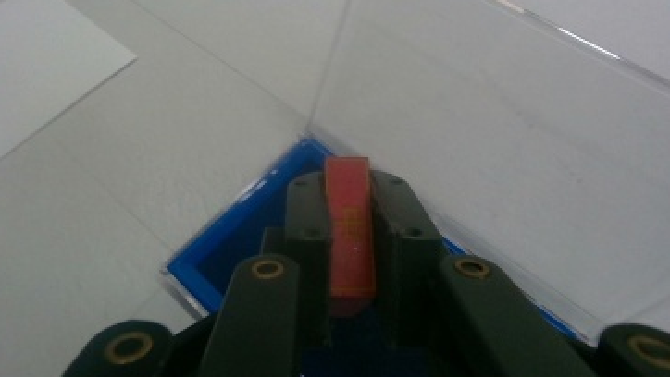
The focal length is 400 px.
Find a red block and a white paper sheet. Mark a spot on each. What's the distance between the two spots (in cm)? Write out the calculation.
Red block: at (348, 185), depth ≈ 10.1 cm
White paper sheet: at (19, 63), depth ≈ 22.8 cm
Difference in the image plane ≈ 18.9 cm
Depth difference = 22.8 - 10.1 = 12.7 cm
Straight-line distance = √(difference in the image plane² + depth difference²) = √(18.9² + 12.7²) = 22.8 cm
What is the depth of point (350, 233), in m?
0.093
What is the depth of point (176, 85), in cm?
21.9
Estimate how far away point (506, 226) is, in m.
0.179
